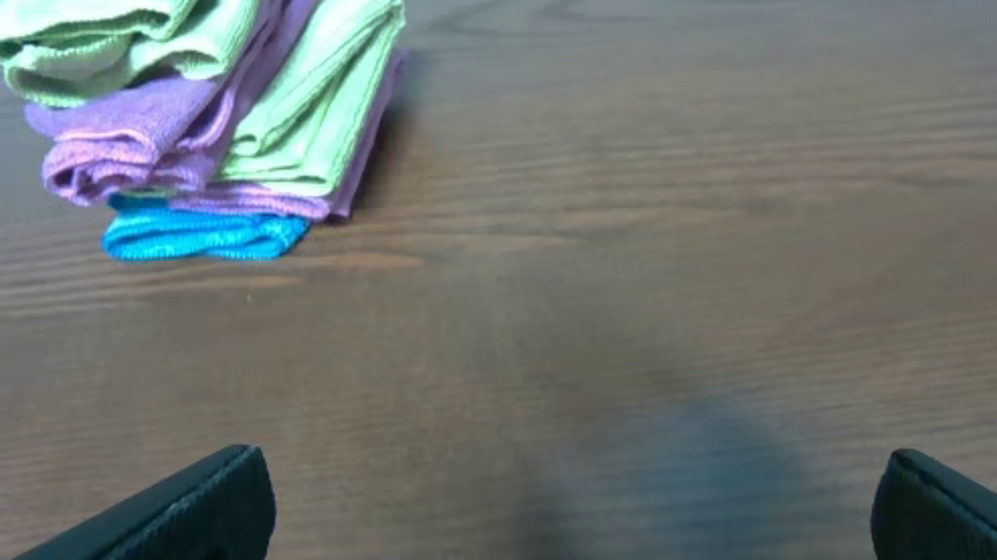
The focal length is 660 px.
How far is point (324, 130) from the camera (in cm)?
32.1
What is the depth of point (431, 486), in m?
0.239
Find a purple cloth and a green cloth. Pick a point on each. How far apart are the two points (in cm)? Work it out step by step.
Purple cloth: pixel (142, 138), depth ≈ 26.5 cm
Green cloth: pixel (300, 130), depth ≈ 31.8 cm
Offset across the image ≈ 4.5 cm
Depth offset = 31.8 − 26.5 = 5.3 cm
Total distance = √(offset across the image² + depth offset²) = √(4.5² + 5.3²) = 7.0 cm
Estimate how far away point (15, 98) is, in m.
0.477
